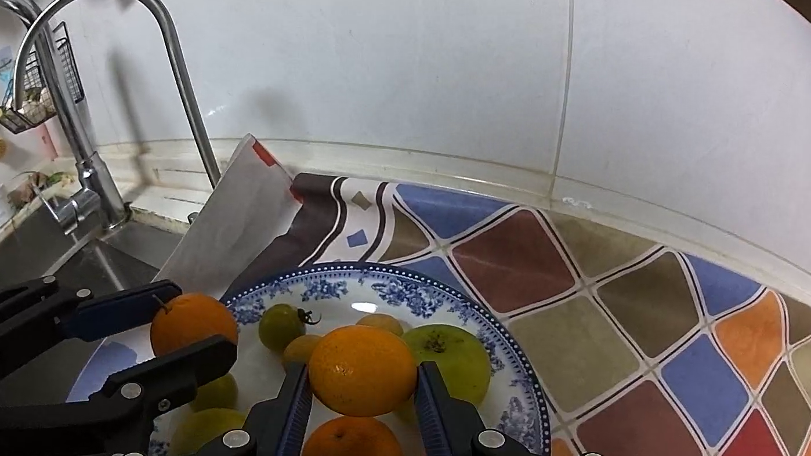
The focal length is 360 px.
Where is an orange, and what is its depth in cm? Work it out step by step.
Pixel: (362, 369)
Edges: (308, 371), (416, 371)
Span in the image = 416 - 308 = 108 px
Physical span ≈ 3.5 cm
Distance = focal length · physical span / span in the image = 360 · 3.5 / 108 = 11.7 cm
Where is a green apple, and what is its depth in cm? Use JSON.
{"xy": [462, 358], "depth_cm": 14.2}
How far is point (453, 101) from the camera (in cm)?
21.8
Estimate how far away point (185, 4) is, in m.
0.240
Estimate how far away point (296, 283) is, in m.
0.235
